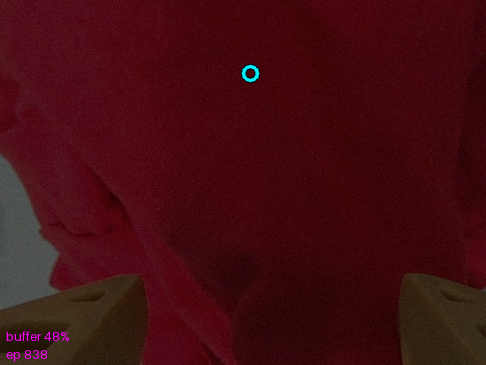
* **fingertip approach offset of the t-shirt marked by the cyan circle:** 0.038 m.
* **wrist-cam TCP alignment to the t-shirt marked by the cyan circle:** Left: 0.006 m / up: 0.036 m.
